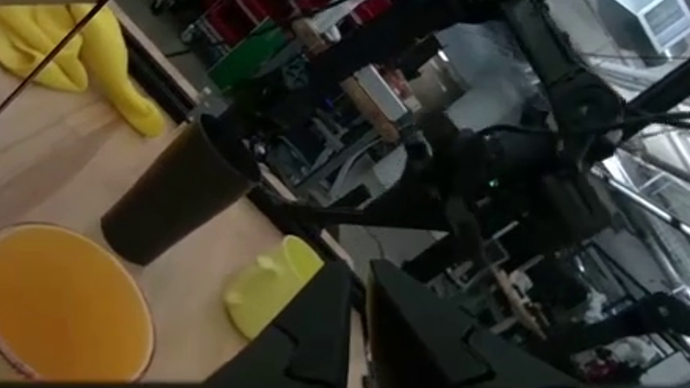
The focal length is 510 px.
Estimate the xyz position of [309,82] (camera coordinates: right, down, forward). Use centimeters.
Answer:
(-5.0, -15.2, 69.0)

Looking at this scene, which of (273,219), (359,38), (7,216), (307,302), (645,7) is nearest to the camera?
(307,302)

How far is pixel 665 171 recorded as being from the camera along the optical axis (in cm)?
393.5

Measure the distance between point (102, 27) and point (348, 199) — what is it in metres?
0.48

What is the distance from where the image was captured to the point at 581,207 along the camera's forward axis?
49.8 cm

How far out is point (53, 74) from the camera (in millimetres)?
492

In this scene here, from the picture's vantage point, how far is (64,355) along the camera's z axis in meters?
0.24

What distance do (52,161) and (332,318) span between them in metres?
0.44

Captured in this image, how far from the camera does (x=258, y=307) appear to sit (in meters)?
0.52

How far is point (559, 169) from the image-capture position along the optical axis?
20.39 inches

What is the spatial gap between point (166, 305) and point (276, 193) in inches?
15.17

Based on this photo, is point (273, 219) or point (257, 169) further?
point (273, 219)

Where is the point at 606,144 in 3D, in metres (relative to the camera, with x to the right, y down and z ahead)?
(0.252, -0.048, 0.504)

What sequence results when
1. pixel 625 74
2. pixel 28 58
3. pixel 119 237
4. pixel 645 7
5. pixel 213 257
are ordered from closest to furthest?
pixel 119 237
pixel 28 58
pixel 213 257
pixel 645 7
pixel 625 74

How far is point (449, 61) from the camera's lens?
408.5 cm

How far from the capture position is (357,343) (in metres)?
0.74

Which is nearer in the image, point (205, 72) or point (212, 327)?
point (212, 327)

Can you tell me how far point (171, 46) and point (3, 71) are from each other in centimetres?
306.9

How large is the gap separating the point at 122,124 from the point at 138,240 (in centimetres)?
20.7

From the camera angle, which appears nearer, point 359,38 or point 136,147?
point 136,147

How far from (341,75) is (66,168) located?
0.38 m

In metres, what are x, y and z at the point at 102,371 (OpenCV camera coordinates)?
(-0.115, 0.084, 0.232)

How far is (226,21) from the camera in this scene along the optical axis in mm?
3535
